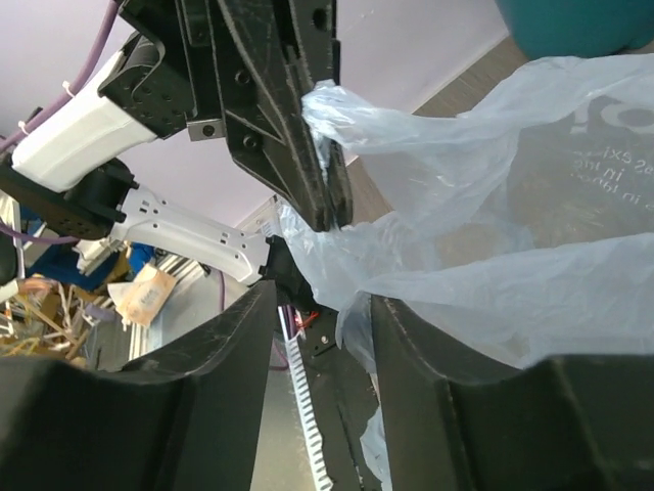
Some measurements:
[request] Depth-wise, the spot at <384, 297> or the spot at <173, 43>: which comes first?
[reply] spot at <384, 297>
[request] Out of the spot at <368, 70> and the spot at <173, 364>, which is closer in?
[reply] spot at <173, 364>
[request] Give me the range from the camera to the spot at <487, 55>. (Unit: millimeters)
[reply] 700
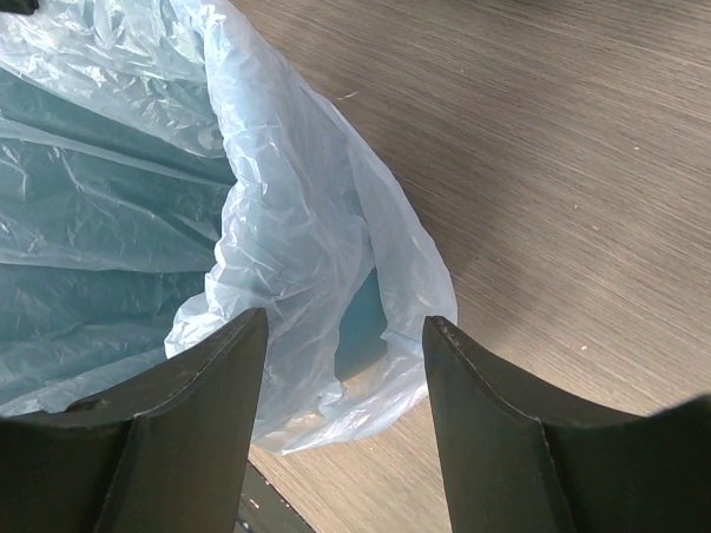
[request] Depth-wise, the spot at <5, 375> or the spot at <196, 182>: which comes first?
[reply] spot at <5, 375>
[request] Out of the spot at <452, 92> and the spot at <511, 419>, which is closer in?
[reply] spot at <511, 419>
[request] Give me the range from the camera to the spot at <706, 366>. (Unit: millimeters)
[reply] 314
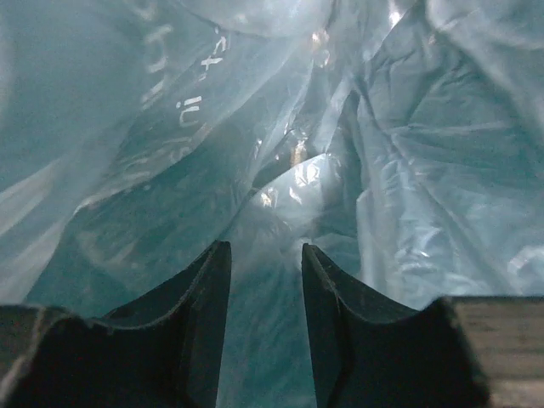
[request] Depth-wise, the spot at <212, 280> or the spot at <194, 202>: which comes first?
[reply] spot at <212, 280>
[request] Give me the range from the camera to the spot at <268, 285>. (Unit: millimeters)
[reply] 160
